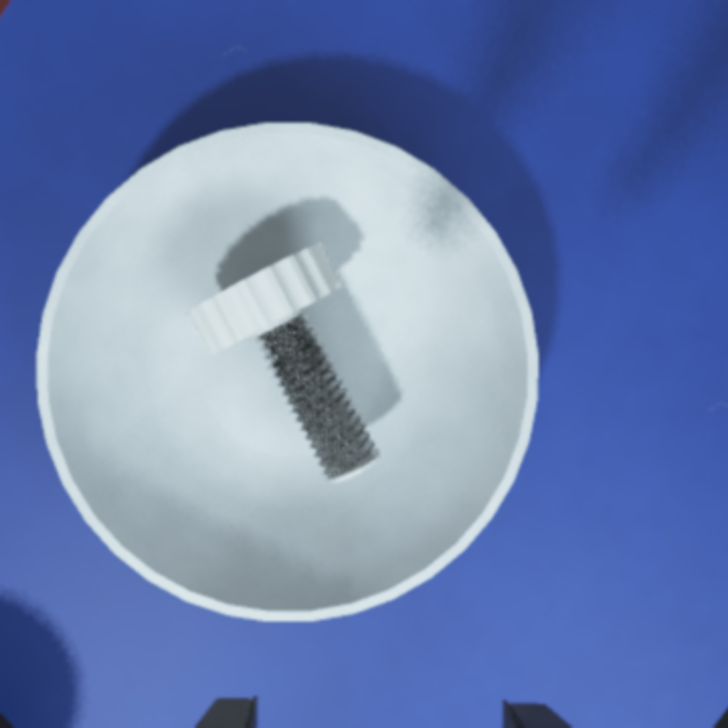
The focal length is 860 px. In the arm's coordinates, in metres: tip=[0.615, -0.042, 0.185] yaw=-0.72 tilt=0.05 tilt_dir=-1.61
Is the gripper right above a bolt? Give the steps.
Bolt: at (294, 352)
Spot straight below the gripper: (339, 502)
Offset right in the image ≈ -0.016 m
Offset up in the image ≈ 0.054 m
Image right, in the arm's axes = (cos(yaw), sin(yaw)) = (cos(-0.72), sin(-0.72)) = (0.752, -0.659)
Image up, in the arm's axes = (-sin(yaw), cos(yaw)) = (0.659, 0.752)
Move = offset right × image right + offset up × image up = -0.016 × (0.752, -0.659) + 0.054 × (0.659, 0.752) = (0.024, 0.051) m
Target = tip + move = (0.615, -0.042) + (0.024, 0.051) = (0.639, 0.009) m
Distance to move = √(0.024² + 0.051²) = 0.056 m
Lined up (within 0.02 m)? 0.056 ≥ 0.02, so no
